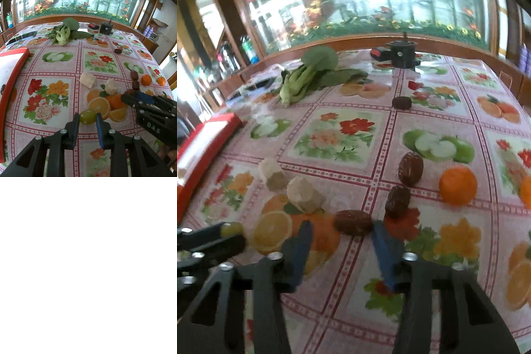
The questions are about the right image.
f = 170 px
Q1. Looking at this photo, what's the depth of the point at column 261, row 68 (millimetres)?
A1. 1058 millimetres

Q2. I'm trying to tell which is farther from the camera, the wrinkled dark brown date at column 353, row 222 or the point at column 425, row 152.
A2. The point at column 425, row 152

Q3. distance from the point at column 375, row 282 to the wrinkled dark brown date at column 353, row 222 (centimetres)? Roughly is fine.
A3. 5 centimetres

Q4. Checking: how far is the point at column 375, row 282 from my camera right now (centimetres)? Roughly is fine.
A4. 10 centimetres

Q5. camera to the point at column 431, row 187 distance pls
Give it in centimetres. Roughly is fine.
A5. 14 centimetres

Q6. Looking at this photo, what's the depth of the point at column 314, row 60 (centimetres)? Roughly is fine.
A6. 28 centimetres

